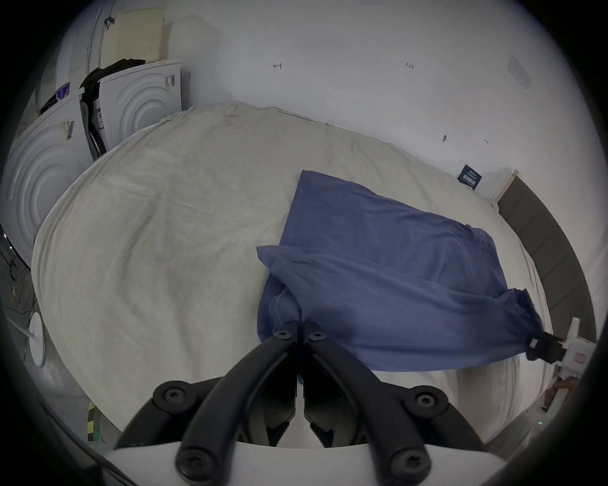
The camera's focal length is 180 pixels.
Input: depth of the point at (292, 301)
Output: About 6.5 inches.
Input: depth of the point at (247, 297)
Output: About 7.3 inches.
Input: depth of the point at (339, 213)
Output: About 11.5 inches.
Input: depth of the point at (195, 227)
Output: About 8.8 inches.
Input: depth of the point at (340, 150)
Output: About 19.4 inches.
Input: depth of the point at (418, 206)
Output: About 15.0 inches.
